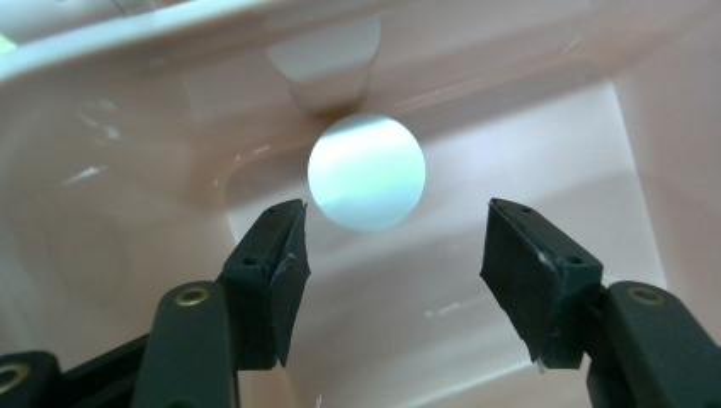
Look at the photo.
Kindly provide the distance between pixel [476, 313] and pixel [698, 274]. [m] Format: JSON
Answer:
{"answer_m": 0.107}
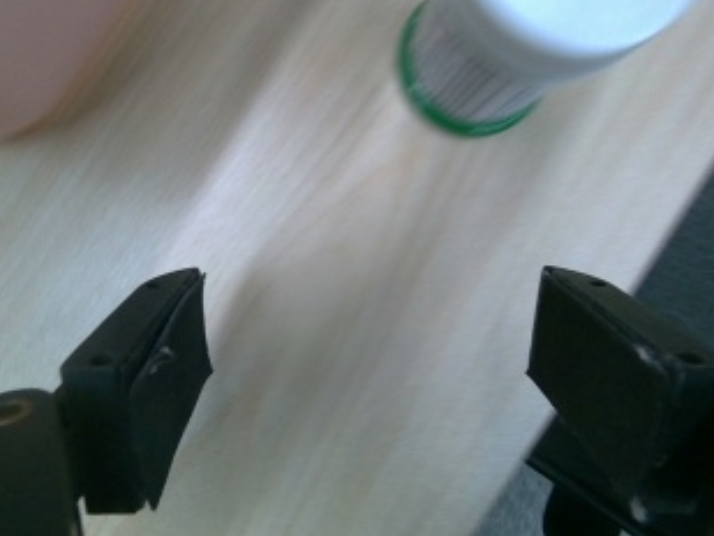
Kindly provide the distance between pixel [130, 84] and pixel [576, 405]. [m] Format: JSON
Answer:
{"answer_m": 0.122}
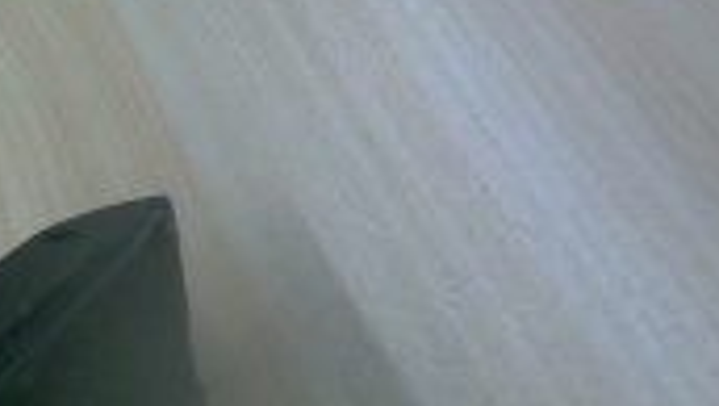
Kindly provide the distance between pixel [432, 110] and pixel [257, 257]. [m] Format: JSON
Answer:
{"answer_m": 0.033}
